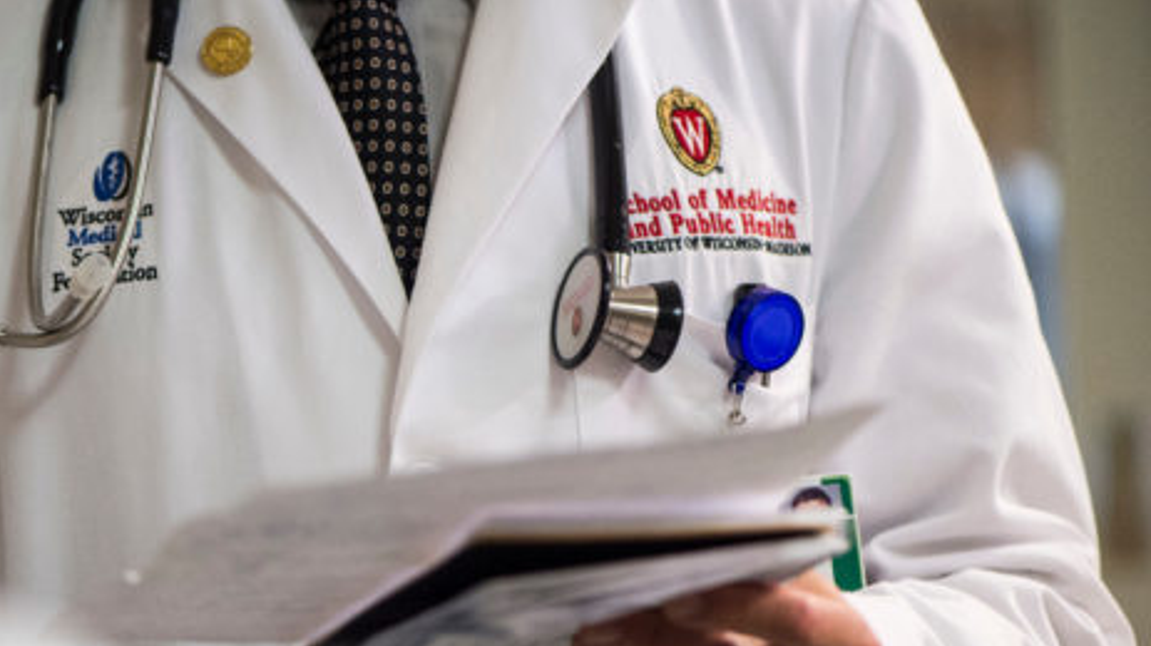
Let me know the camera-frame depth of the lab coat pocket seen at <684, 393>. 1124mm.
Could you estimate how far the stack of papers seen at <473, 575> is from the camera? 789mm.
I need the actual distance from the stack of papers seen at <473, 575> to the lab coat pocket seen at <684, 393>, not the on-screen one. 357mm.
